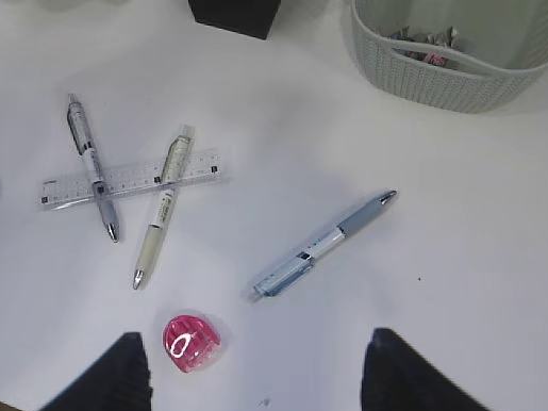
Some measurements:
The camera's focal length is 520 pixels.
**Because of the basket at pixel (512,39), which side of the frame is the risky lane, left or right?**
right

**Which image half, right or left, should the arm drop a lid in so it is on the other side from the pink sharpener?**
right

